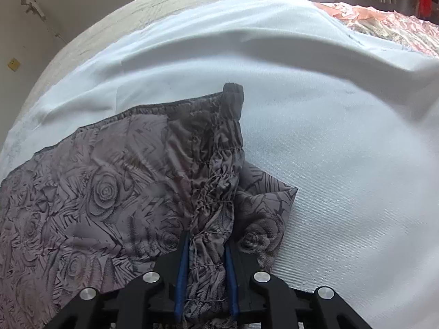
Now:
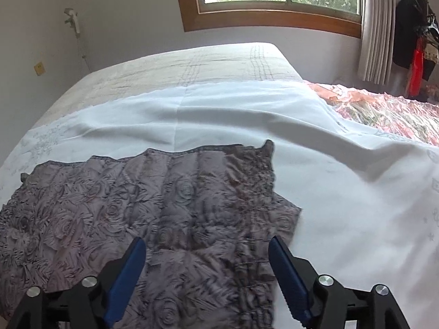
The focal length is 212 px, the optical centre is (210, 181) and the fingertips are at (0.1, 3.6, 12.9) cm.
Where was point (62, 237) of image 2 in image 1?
[3, 263]
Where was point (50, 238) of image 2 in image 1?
out of view
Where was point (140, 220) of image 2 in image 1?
[50, 243]
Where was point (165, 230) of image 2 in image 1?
[77, 257]
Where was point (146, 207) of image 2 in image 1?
[55, 223]
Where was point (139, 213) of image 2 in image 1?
[50, 234]
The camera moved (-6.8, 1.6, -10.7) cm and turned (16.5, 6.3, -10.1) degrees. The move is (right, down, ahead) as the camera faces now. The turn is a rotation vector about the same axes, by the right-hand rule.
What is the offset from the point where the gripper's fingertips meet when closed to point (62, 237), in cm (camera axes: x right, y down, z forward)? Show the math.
Same point in image 1: (3, 263)
Lens distortion: too large to triangulate
Estimated depth ≈ 17.3 cm
Right of the camera ≈ -15.1 cm
Down from the camera ≈ 5.7 cm
Offset = (right, down, depth) − fingertips = (-15.1, 5.7, 17.3) − (0.1, 3.6, 12.9) = (-15.2, 2.1, 4.4) cm
Would the fingertips close on that exact spot? no
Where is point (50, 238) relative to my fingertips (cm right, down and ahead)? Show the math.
Same point in image 1: out of view, so can't triangulate
Estimated depth ≈ 17.4 cm
Right of the camera ≈ -17.2 cm
Down from the camera ≈ 6.1 cm
Offset = (right, down, depth) − fingertips = (-17.2, 6.1, 17.4) − (0.1, 3.6, 12.9) = (-17.3, 2.5, 4.5) cm
Would the fingertips close on that exact spot? no
